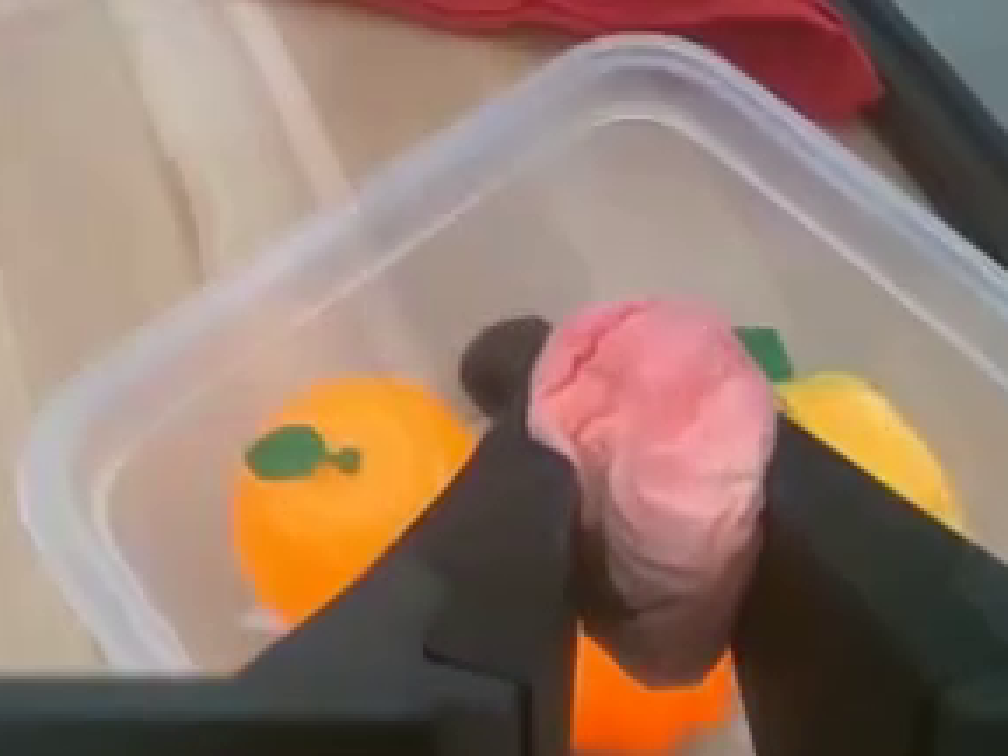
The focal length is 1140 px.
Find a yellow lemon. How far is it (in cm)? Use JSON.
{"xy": [834, 404], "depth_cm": 23.4}
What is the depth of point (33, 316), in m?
0.295
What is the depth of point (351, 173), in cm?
32.2
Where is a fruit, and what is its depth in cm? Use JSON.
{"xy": [362, 449], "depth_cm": 21.9}
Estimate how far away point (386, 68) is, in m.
0.344
